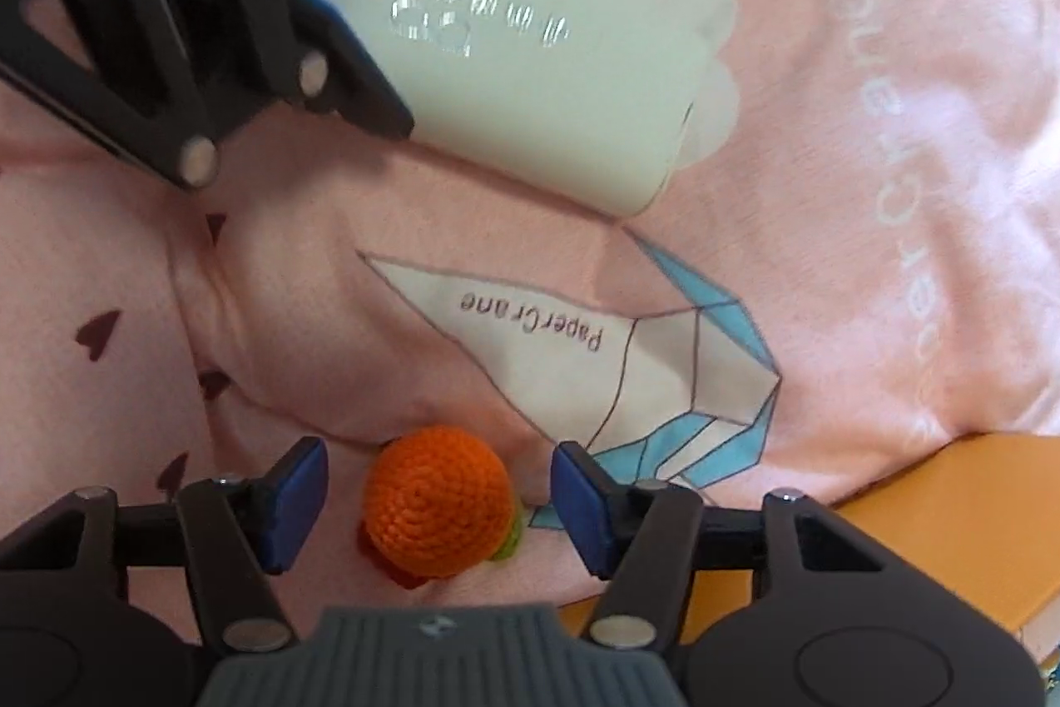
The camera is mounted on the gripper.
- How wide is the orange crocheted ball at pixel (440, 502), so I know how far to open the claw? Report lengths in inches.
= 1.7
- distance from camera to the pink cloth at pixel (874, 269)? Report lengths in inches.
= 6.7
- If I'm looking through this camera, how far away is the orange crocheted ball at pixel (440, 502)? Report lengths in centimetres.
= 15.9
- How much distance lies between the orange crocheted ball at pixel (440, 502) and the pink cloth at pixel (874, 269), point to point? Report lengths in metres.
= 0.157
